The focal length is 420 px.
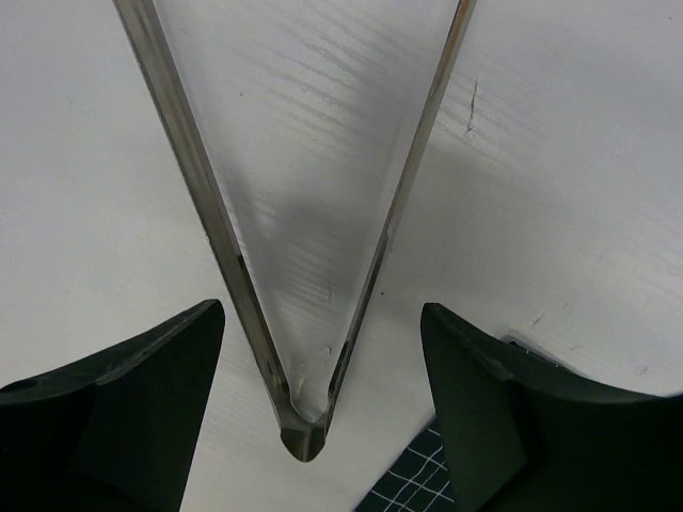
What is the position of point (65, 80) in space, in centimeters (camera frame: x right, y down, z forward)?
(-10.6, -7.1, 16.1)

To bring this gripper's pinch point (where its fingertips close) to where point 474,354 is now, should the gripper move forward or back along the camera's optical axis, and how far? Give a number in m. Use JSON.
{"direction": "back", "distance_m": 0.056}

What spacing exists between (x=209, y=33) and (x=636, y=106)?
0.153 meters

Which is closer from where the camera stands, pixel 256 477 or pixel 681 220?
pixel 681 220

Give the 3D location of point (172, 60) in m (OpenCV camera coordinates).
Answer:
(-0.062, -0.076, 0.154)

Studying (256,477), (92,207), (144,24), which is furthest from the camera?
(256,477)

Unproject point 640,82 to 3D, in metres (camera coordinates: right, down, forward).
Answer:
(0.103, -0.061, 0.140)

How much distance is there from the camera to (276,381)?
0.646 feet

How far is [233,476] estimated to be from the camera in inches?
8.69

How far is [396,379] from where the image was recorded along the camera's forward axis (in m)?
0.189

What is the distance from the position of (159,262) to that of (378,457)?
5.48 inches

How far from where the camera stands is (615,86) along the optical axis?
141mm

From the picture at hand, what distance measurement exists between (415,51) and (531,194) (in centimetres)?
6.7

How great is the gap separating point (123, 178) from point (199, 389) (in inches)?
3.88

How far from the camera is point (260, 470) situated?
8.55 inches

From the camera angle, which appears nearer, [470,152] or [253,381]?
[470,152]

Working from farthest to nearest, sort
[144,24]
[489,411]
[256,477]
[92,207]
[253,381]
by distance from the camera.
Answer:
[256,477]
[253,381]
[92,207]
[144,24]
[489,411]

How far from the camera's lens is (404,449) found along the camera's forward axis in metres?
0.201

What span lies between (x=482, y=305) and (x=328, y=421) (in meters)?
0.092

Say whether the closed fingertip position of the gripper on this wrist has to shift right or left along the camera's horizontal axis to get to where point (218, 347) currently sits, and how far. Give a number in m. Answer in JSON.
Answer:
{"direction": "left", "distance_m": 0.037}

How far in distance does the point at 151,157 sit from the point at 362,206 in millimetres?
88

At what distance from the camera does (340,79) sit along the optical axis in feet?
0.492

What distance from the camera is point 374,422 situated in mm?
199

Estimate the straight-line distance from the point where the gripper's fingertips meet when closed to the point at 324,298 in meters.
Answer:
0.030

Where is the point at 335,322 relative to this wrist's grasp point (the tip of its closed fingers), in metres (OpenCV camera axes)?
(0.005, 0.009, 0.034)

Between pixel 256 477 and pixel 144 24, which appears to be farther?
pixel 256 477

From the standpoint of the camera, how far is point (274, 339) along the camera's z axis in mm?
189
